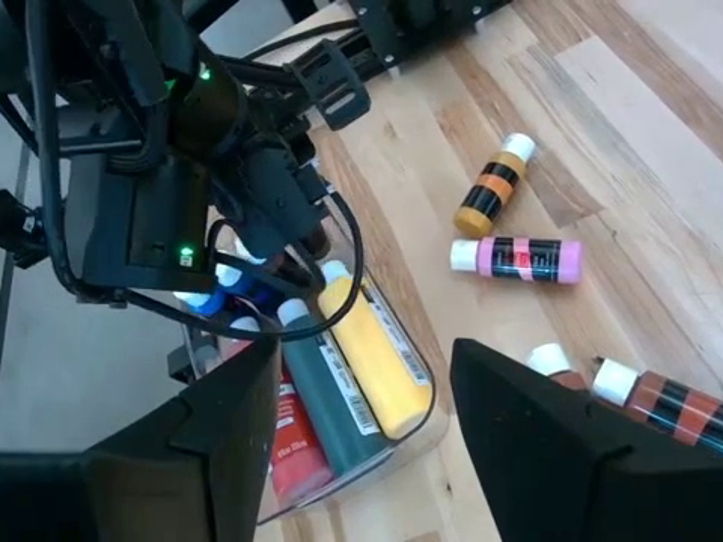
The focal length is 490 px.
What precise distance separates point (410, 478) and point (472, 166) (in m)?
0.295

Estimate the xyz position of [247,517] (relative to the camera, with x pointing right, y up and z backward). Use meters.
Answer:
(-0.019, -0.040, -0.079)

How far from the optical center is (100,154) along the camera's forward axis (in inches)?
7.84

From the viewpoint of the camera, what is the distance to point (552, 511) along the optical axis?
0.230ft

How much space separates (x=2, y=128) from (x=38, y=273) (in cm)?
117.1

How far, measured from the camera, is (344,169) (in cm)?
54.9

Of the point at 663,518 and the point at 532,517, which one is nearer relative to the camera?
the point at 663,518

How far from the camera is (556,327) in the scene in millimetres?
400

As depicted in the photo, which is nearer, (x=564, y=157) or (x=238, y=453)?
(x=238, y=453)

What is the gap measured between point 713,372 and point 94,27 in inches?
16.33

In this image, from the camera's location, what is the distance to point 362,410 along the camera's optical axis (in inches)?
14.83

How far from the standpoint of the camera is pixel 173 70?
0.214 m

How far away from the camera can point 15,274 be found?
2120 mm

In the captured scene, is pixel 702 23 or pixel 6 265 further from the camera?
pixel 6 265

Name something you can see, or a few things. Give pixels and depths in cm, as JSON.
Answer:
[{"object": "dark green tube", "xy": [324, 387], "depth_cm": 38.8}]

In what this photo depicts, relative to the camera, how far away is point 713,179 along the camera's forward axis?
0.410 metres

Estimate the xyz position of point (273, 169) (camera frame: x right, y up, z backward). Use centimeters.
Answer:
(-5.3, 6.1, -29.0)

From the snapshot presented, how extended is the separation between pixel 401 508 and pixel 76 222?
0.311m
